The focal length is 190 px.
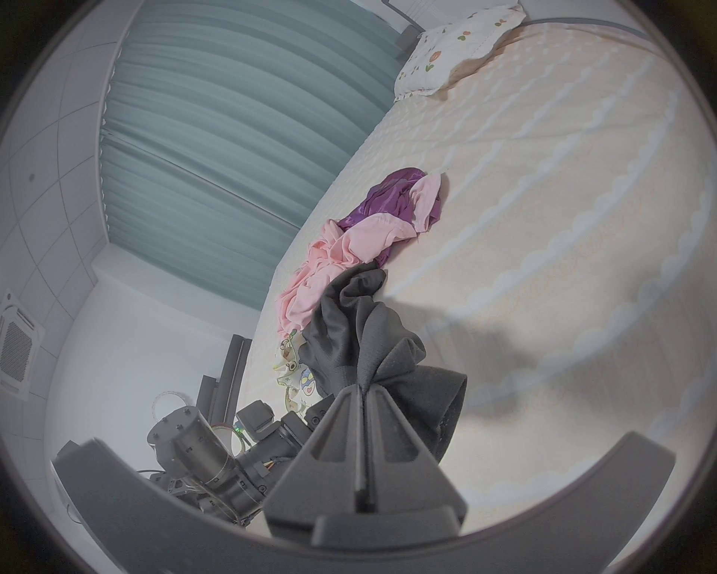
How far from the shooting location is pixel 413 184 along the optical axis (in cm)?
28.3

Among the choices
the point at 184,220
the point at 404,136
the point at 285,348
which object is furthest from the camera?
the point at 184,220

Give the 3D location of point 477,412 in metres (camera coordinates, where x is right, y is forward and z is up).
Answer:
(0.092, 0.118, -0.095)

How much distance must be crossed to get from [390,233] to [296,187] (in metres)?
1.508

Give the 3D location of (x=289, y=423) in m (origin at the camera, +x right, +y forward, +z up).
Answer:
(-0.066, 0.158, -0.131)

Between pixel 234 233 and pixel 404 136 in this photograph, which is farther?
pixel 234 233

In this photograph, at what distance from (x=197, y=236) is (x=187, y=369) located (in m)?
1.688

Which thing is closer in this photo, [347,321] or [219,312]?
[347,321]

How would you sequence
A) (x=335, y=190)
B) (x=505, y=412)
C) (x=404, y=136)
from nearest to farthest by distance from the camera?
(x=505, y=412)
(x=404, y=136)
(x=335, y=190)

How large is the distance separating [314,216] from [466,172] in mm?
982

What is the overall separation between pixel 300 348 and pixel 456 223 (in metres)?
0.308

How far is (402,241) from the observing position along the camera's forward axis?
28.4 cm

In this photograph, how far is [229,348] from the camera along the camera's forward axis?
2.197 metres

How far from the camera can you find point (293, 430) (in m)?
0.154

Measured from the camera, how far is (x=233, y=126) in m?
1.004

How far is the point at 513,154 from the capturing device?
16.2cm

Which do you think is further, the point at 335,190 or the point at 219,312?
the point at 219,312

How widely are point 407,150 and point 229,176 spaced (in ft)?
5.232

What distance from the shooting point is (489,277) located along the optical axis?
155 mm

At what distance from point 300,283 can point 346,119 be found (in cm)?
135.8

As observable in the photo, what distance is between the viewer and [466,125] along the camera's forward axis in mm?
247

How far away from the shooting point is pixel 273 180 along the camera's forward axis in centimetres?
137.6

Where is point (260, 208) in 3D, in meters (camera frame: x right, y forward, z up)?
(-0.871, 1.557, 0.709)
